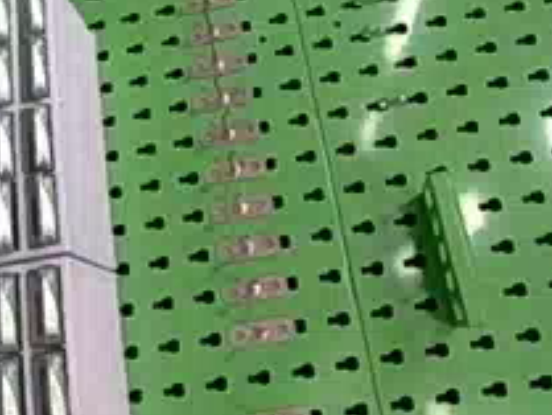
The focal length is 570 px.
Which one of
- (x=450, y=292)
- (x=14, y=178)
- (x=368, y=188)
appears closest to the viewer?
(x=14, y=178)

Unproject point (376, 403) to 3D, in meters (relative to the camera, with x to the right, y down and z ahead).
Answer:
(0.108, 0.214, 0.643)

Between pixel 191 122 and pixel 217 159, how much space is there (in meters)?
0.06

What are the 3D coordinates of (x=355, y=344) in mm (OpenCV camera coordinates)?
(87, 154, 659)

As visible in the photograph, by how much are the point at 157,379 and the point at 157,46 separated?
0.43 metres

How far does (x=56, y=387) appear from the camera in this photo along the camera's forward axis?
1.659 ft

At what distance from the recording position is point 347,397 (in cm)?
64.6

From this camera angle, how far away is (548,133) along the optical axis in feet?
2.32

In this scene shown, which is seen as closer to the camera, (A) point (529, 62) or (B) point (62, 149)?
(B) point (62, 149)

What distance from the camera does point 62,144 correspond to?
1.905 feet

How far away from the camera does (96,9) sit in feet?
2.57

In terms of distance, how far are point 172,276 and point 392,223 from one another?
26.9cm

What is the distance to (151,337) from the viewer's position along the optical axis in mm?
670

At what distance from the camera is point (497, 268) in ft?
2.21

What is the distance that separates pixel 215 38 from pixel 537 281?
0.49 metres

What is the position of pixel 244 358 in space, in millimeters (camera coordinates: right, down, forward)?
(-38, 173, 660)

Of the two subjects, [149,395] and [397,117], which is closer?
[149,395]

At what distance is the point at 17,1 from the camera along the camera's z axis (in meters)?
0.61

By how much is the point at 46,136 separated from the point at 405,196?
41.5 centimetres

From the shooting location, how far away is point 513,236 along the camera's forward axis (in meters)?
0.68

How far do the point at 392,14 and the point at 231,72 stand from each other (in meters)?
0.22

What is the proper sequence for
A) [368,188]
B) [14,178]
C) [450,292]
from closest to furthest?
[14,178]
[450,292]
[368,188]

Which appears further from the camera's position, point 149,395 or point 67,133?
point 149,395
